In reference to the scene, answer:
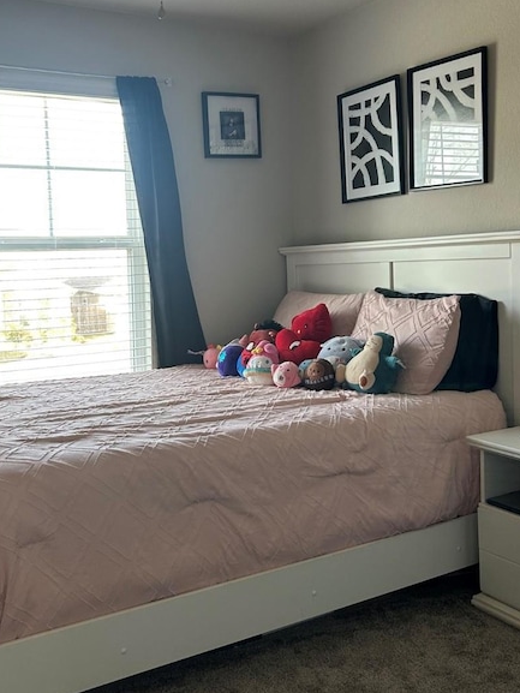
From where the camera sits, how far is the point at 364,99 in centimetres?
370

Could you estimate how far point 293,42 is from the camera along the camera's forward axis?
13.8 ft

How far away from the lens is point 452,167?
3.28m

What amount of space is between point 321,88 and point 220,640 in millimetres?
2902

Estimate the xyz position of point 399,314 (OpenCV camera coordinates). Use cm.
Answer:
(57, -13, 317)

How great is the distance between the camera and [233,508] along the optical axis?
220 centimetres

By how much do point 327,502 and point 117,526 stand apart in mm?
686

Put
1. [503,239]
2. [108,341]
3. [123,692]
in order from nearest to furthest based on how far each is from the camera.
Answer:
[123,692], [503,239], [108,341]

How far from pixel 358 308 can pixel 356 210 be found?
25.6 inches

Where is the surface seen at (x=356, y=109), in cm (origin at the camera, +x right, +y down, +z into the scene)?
(48, -118, 376)

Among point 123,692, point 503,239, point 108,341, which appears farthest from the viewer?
point 108,341

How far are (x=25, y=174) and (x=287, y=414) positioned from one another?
187cm

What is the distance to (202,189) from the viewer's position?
4005 millimetres

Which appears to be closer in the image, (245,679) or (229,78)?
(245,679)

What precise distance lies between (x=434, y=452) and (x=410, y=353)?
1.50 feet

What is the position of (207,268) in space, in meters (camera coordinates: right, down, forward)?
(-0.28, -0.41, 4.05)

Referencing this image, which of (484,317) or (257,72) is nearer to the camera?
(484,317)

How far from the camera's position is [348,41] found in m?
3.81

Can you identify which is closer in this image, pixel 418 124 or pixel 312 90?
pixel 418 124

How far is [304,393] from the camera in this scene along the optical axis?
115 inches

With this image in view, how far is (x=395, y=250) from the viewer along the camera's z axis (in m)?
3.50

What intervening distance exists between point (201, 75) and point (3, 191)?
4.02 feet

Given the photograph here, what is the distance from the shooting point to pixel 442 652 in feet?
7.74
